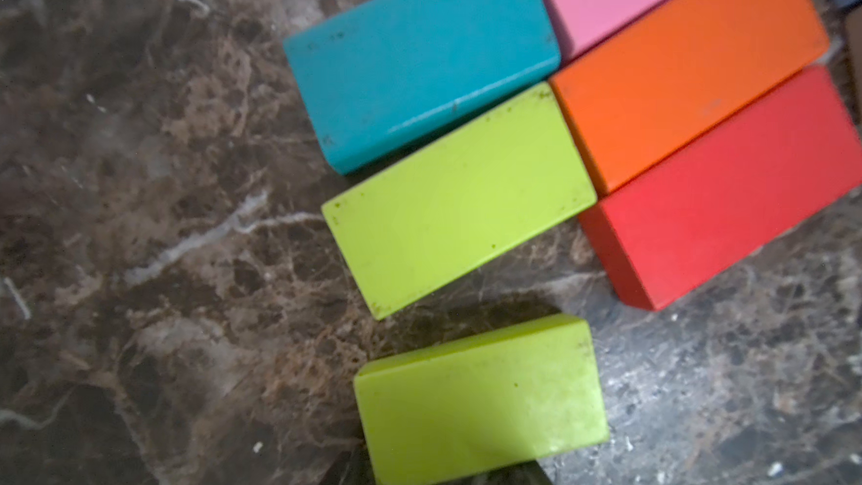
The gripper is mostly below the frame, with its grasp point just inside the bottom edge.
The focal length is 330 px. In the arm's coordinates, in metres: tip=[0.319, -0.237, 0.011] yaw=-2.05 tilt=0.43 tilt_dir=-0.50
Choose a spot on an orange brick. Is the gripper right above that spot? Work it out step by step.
Orange brick: at (685, 80)
Going straight down, the gripper lands at: (434, 467)
Error right in the picture ~ 0.059 m
Error up in the picture ~ 0.095 m
Picture right, in the arm's axes = (cos(yaw), sin(yaw)) = (cos(-2.05), sin(-2.05)) = (-0.461, -0.887)
Picture up, in the arm's axes = (-sin(yaw), cos(yaw)) = (0.887, -0.461)
Move = error right * picture right + error up * picture up = 0.059 * (-0.461, -0.887) + 0.095 * (0.887, -0.461) = (0.057, -0.096) m
Goal = tip + move = (0.319, -0.237) + (0.057, -0.096) = (0.376, -0.333) m
Length of the move = sqrt(0.057**2 + (-0.096)**2) = 0.112 m
Lined up (within 0.02 m)? 0.112 >= 0.02, so no
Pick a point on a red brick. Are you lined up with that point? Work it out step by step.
Red brick: at (729, 193)
Going straight down, the gripper lands at: (434, 467)
Error right in the picture ~ 0.071 m
Error up in the picture ~ 0.071 m
Picture right, in the arm's axes = (cos(yaw), sin(yaw)) = (cos(-2.05), sin(-2.05)) = (-0.461, -0.887)
Picture up, in the arm's axes = (-sin(yaw), cos(yaw)) = (0.887, -0.461)
Move = error right * picture right + error up * picture up = 0.071 * (-0.461, -0.887) + 0.071 * (0.887, -0.461) = (0.030, -0.096) m
Goal = tip + move = (0.319, -0.237) + (0.030, -0.096) = (0.349, -0.333) m
Length of the move = sqrt(0.030**2 + (-0.096)**2) = 0.101 m
Lined up (within 0.02 m)? 0.101 >= 0.02, so no
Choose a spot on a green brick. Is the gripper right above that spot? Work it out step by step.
Green brick: at (478, 401)
Going straight down, the gripper lands at: (434, 467)
Error right in the picture ~ 0.010 m
Error up in the picture ~ 0.023 m
Picture right, in the arm's axes = (cos(yaw), sin(yaw)) = (cos(-2.05), sin(-2.05)) = (-0.461, -0.887)
Picture up, in the arm's axes = (-sin(yaw), cos(yaw)) = (0.887, -0.461)
Move = error right * picture right + error up * picture up = 0.010 * (-0.461, -0.887) + 0.023 * (0.887, -0.461) = (0.016, -0.019) m
Goal = tip + move = (0.319, -0.237) + (0.016, -0.019) = (0.335, -0.256) m
Length of the move = sqrt(0.016**2 + (-0.019)**2) = 0.025 m
Lined up (within 0.02 m)? 0.025 >= 0.02, so no
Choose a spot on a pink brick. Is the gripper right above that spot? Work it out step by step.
Pink brick: at (597, 10)
Going straight down, the gripper lands at: (434, 467)
Error right in the picture ~ 0.039 m
Error up in the picture ~ 0.110 m
Picture right, in the arm's axes = (cos(yaw), sin(yaw)) = (cos(-2.05), sin(-2.05)) = (-0.461, -0.887)
Picture up, in the arm's axes = (-sin(yaw), cos(yaw)) = (0.887, -0.461)
Move = error right * picture right + error up * picture up = 0.039 * (-0.461, -0.887) + 0.110 * (0.887, -0.461) = (0.080, -0.085) m
Goal = tip + move = (0.319, -0.237) + (0.080, -0.085) = (0.399, -0.322) m
Length of the move = sqrt(0.080**2 + (-0.085)**2) = 0.117 m
Lined up (within 0.02 m)? 0.117 >= 0.02, so no
